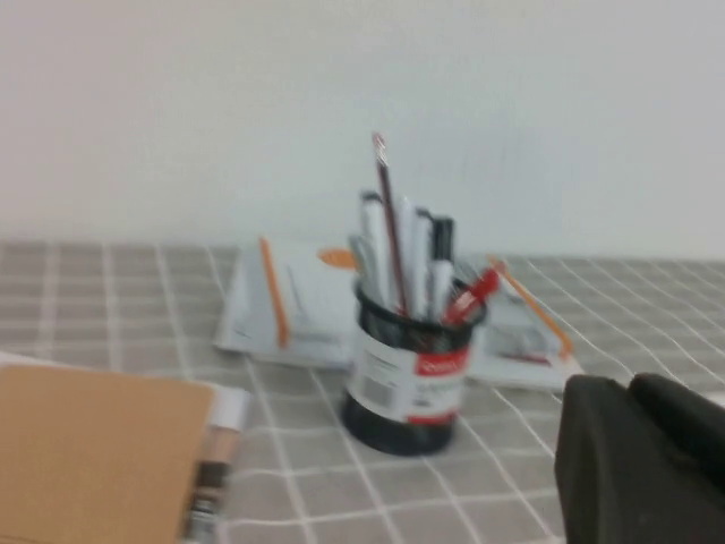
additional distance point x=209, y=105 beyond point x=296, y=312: 9 centimetres.
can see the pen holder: Y.
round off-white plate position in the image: Not in this picture.
